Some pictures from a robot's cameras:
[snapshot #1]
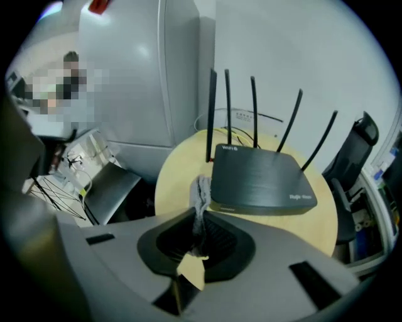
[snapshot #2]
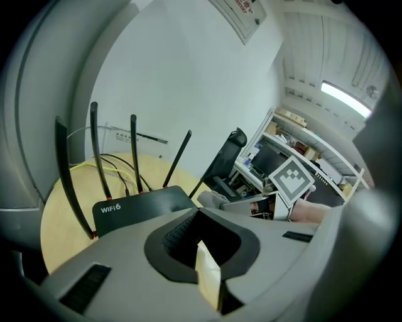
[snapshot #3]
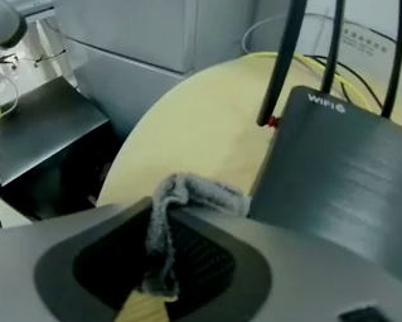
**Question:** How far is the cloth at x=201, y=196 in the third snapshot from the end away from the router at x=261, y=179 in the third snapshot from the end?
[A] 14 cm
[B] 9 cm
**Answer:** A

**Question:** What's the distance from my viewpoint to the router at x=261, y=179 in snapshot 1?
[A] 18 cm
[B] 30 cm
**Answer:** A

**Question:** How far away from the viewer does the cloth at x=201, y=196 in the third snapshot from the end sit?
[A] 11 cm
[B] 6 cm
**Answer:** A

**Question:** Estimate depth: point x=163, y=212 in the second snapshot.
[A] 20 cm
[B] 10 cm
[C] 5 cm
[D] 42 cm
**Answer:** A

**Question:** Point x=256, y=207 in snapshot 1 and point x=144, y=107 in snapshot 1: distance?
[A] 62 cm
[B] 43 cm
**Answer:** B

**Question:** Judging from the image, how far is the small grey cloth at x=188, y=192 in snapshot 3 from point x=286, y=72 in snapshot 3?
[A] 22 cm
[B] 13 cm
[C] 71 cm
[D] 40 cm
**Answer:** B

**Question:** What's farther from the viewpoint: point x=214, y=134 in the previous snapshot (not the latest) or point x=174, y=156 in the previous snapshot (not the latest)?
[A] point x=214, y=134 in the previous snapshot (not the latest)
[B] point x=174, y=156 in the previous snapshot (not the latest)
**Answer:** A

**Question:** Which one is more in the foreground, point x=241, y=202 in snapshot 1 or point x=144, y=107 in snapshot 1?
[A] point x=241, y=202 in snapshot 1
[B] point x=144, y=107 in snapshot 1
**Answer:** A

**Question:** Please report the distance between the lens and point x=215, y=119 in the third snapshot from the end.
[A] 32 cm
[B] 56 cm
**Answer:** B

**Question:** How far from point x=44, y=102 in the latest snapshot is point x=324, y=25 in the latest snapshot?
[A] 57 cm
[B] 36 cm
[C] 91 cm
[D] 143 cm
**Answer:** C

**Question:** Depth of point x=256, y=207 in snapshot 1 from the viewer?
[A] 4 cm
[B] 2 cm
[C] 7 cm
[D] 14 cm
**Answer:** D

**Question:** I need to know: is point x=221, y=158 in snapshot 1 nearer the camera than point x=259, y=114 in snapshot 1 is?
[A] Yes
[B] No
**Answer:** A

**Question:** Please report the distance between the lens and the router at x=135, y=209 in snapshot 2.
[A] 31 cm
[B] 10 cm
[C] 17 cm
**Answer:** C

